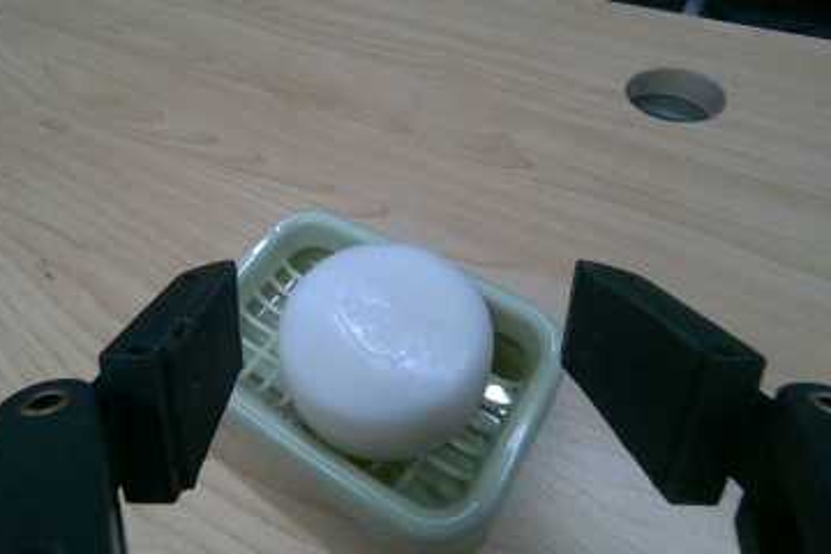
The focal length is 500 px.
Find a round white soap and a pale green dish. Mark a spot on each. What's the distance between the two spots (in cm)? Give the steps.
Round white soap: pixel (384, 331), depth: about 14.5 cm
Pale green dish: pixel (425, 499), depth: about 14.6 cm
Offset across the image: about 5.1 cm
Depth offset = 14.6 - 14.5 = 0.1 cm
Total distance = sqrt(offset across the image^2 + depth offset^2) = sqrt(5.1^2 + 0.1^2) = 5.1 cm
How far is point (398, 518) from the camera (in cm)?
13.4
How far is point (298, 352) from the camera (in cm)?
14.6
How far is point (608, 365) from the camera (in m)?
0.088
